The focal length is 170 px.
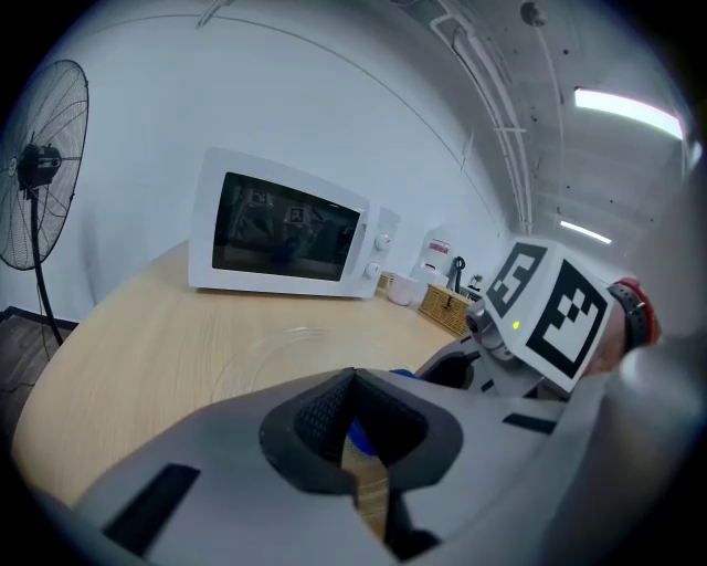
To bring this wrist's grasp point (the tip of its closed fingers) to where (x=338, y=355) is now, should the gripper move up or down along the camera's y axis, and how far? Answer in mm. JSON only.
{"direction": "down", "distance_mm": 50}

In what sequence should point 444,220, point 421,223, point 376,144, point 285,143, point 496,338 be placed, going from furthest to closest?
point 444,220 > point 421,223 > point 376,144 > point 285,143 > point 496,338

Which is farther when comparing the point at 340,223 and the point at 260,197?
the point at 340,223

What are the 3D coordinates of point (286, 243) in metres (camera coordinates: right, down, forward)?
(-0.130, -0.082, 0.304)

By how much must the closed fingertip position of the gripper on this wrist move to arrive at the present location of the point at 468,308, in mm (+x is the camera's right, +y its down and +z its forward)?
(92, -33, 18)

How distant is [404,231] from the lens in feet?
4.81

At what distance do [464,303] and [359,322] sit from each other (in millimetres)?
333

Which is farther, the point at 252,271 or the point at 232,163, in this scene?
the point at 252,271

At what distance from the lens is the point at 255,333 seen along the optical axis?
0.725 ft

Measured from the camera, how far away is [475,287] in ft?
9.86

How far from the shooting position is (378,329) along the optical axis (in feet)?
1.15

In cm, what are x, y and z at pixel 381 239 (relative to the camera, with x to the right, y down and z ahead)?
(6.8, -11.5, 39.7)

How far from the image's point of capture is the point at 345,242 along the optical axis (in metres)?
0.37

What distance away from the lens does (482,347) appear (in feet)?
0.39

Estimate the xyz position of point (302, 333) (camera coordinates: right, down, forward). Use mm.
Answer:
(-84, 77, 259)

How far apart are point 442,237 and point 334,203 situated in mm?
1601

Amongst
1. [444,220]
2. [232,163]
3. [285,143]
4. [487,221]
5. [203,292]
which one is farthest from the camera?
[487,221]

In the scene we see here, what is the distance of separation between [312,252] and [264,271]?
103mm

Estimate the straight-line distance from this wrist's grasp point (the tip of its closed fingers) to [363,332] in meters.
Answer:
0.22

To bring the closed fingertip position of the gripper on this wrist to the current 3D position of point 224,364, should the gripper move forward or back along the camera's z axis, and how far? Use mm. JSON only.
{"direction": "forward", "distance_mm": 43}

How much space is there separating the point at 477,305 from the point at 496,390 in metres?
0.07

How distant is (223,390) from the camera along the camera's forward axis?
0.12 m

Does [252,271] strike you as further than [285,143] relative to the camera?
No

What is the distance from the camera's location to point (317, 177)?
0.28m

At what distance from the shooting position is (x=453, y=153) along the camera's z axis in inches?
55.87

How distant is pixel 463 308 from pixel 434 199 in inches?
60.08

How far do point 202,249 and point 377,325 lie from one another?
0.37 meters
